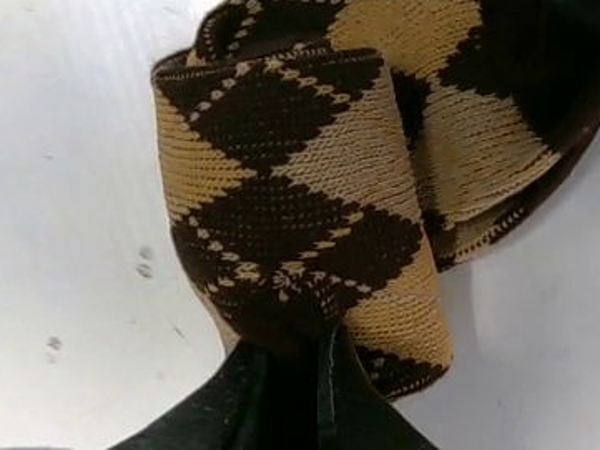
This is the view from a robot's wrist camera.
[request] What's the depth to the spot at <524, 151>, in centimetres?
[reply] 13.7
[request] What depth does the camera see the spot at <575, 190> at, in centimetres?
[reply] 14.6
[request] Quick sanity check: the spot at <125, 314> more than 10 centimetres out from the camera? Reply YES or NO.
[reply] YES
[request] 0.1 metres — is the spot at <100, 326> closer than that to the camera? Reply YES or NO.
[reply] NO
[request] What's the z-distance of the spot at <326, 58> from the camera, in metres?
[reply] 0.124
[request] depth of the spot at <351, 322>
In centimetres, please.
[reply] 12.9
